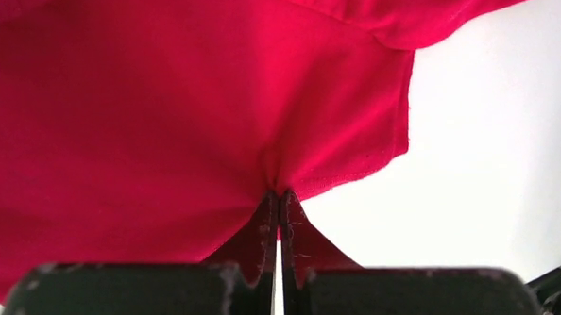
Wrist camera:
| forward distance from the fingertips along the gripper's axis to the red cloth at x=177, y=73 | 0.013 m. |
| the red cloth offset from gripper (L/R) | Left 0.032 m. |
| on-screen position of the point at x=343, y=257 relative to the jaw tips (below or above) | Below. |
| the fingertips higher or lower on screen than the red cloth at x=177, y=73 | Lower. |
